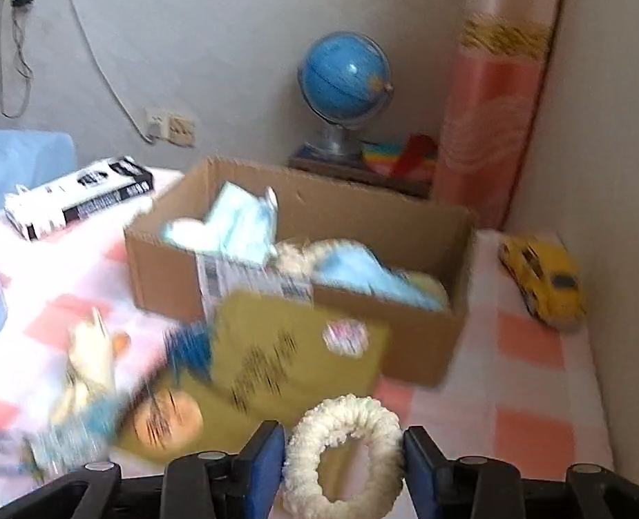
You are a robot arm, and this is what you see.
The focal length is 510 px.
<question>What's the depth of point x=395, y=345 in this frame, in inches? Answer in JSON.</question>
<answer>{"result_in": 12.0}</answer>
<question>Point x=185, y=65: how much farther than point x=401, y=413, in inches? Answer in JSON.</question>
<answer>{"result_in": 41.0}</answer>
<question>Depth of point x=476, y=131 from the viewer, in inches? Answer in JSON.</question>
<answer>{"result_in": 33.0}</answer>
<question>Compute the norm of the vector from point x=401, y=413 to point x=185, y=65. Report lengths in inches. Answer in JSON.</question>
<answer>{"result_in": 50.9}</answer>
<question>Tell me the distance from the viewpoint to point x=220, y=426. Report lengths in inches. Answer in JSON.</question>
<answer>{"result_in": 8.1}</answer>
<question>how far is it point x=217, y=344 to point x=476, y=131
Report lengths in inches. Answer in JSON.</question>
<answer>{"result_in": 28.3}</answer>
